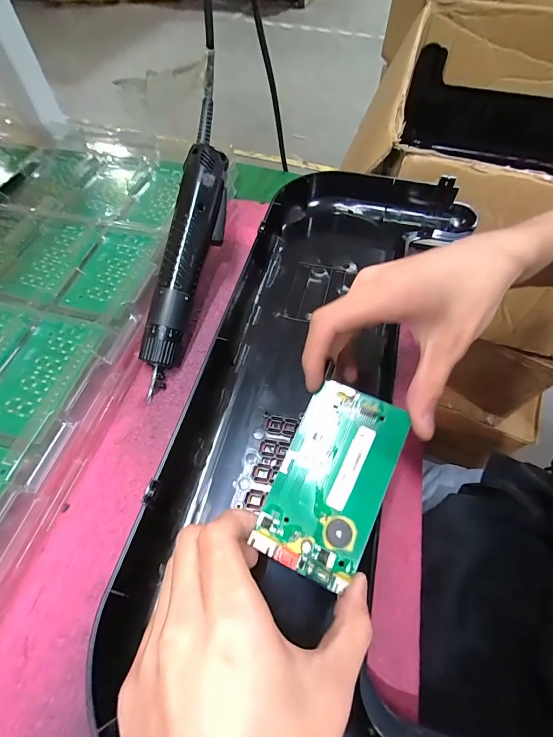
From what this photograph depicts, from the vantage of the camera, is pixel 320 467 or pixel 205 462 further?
pixel 205 462

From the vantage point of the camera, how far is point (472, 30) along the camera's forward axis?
2.349 ft

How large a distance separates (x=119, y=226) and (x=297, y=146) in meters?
1.932

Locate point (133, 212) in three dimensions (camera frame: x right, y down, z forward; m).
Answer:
(-0.154, -0.167, 0.387)

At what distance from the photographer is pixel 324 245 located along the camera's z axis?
39.9 cm

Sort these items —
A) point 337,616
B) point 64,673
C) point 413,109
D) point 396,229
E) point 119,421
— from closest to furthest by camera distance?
point 337,616
point 64,673
point 119,421
point 396,229
point 413,109

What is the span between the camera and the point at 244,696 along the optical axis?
0.127 meters

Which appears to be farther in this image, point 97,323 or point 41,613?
point 97,323

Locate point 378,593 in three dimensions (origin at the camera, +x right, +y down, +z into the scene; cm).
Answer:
(6.4, 14.2, 22.7)

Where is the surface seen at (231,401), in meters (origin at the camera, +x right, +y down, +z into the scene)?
(-0.037, 0.027, 0.293)

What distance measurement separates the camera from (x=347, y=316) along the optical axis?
203 millimetres

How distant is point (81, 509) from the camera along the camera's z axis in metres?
0.255

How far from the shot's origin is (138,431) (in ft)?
0.931

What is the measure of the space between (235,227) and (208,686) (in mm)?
389

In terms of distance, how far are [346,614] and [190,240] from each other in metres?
0.282

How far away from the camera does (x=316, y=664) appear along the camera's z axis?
151 mm

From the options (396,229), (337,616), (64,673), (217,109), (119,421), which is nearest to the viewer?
(337,616)

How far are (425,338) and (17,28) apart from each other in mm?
600

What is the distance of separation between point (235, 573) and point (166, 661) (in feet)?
0.124

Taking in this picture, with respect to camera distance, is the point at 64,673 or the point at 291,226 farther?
the point at 291,226

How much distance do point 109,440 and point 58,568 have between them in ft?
0.288

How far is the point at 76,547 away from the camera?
24.1 centimetres

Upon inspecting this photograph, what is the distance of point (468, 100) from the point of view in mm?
800
